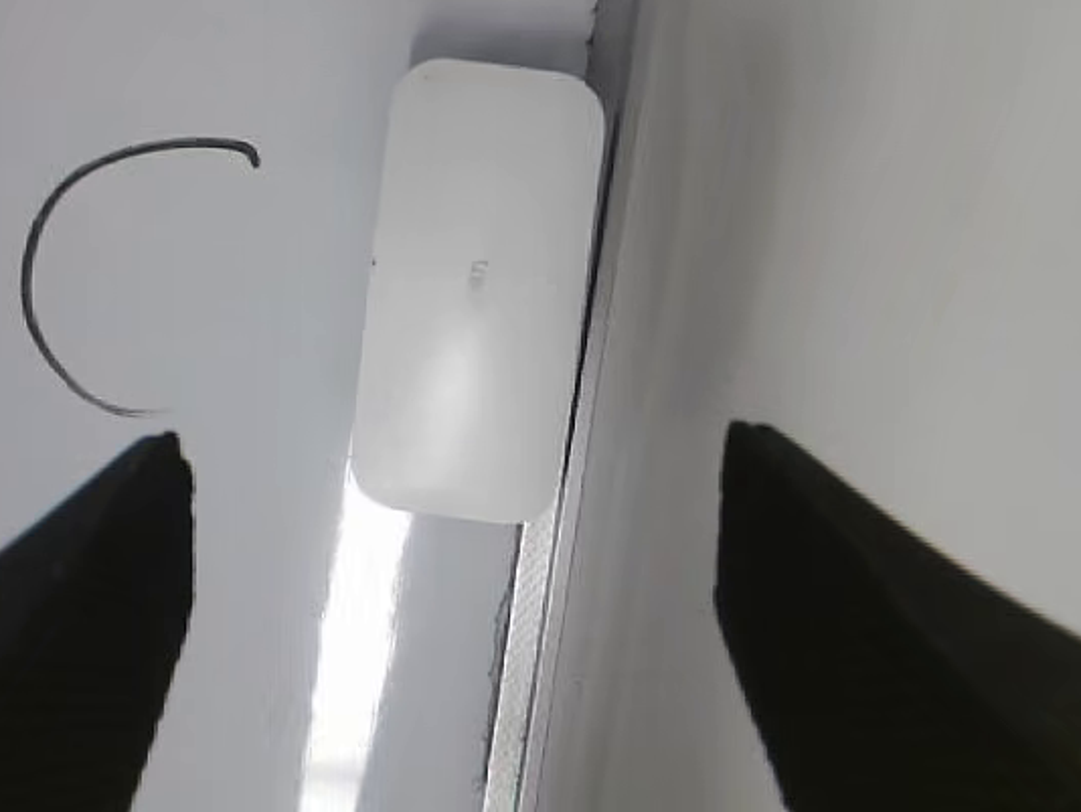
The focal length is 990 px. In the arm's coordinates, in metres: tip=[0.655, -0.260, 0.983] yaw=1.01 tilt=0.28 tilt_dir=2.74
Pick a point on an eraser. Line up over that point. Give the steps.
Eraser: pixel (476, 292)
Where the gripper would land: (466, 293)
Gap right in the image ≈ 0.002 m
Gap up in the image ≈ 0.000 m
Image right, in the arm's axes = (cos(yaw), sin(yaw)) = (cos(1.01), sin(1.01)) = (0.532, 0.847)
Image up, in the arm's axes = (-sin(yaw), cos(yaw)) = (-0.847, 0.532)
Move = gap right × image right + gap up × image up = 0.002 × (0.532, 0.847) + 0.000 × (-0.847, 0.532) = (0.001, 0.002) m
Target = tip + move = (0.655, -0.260) + (0.001, 0.002) = (0.656, -0.258) m
Length of the move = √(0.001² + 0.002²) = 0.002 m
Already lined up (within 0.02 m)? 0.002 < 0.02, so yes
